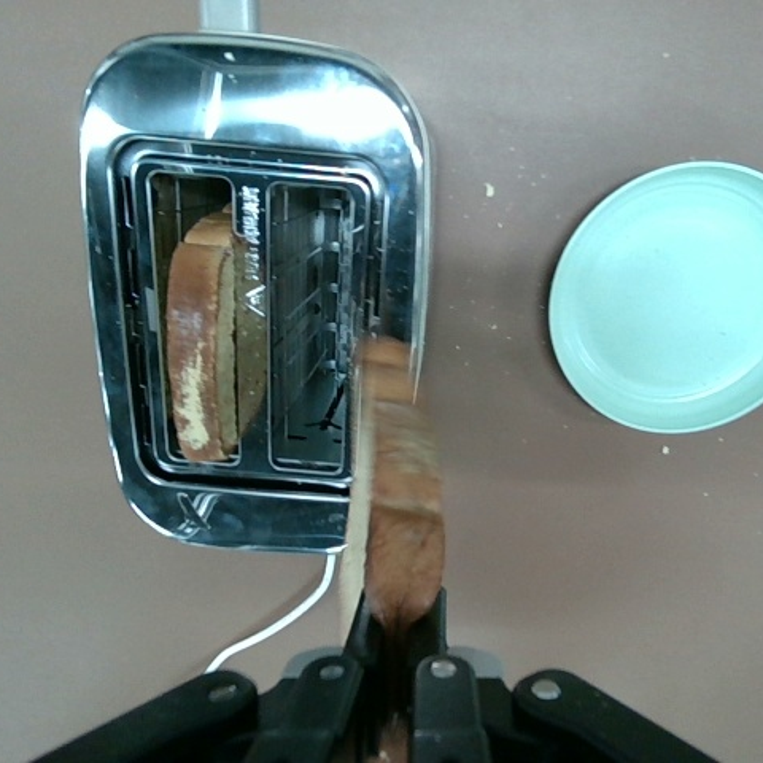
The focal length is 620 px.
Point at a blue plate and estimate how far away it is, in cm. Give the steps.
Location: (687, 302)
Endpoints: (688, 164), (688, 431)
Apparent size = 431 - 164 = 267 px
Real size: about 19.7 cm
Distance from the camera = focal length * real size / apparent size = 620 * 19.7 / 267 = 45.7 cm
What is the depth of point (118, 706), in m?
0.61
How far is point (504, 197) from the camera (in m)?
0.44
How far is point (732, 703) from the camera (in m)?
0.61
